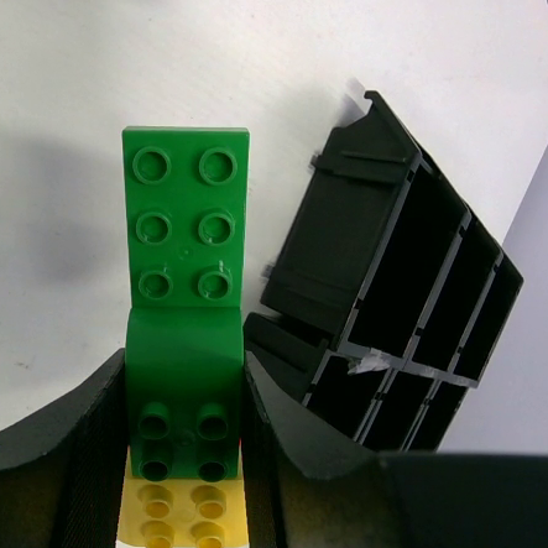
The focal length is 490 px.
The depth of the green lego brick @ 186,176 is 120 millimeters.
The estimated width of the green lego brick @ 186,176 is 30 millimeters.
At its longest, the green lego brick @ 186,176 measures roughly 47 millimeters.
